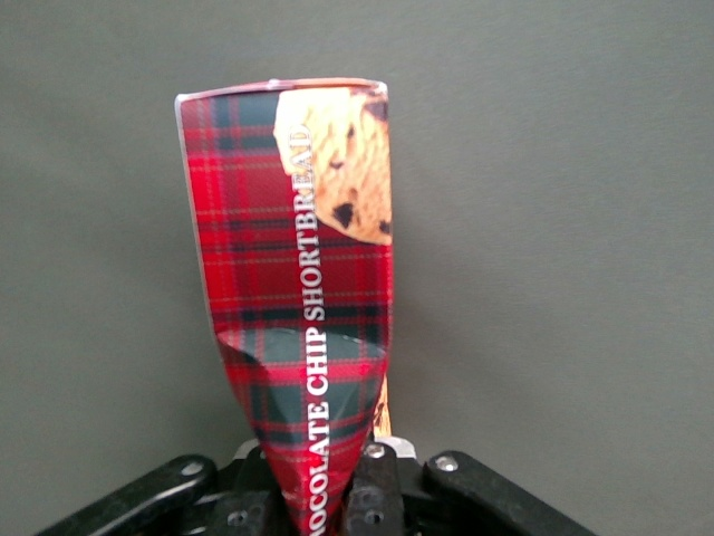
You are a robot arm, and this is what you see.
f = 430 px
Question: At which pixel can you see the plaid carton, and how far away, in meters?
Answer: <292, 279>, 0.088 m

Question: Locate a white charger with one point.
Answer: I can't answer that: there isn't a white charger in the photo.

